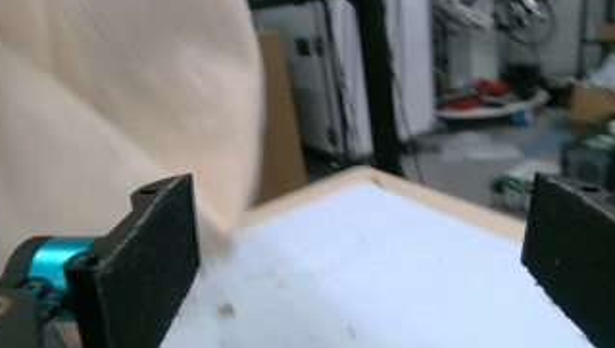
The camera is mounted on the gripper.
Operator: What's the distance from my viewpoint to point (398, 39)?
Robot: 2.36 metres
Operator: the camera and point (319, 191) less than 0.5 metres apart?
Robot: no
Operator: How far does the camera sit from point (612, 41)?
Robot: 2.61 metres
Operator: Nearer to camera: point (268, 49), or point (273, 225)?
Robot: point (273, 225)
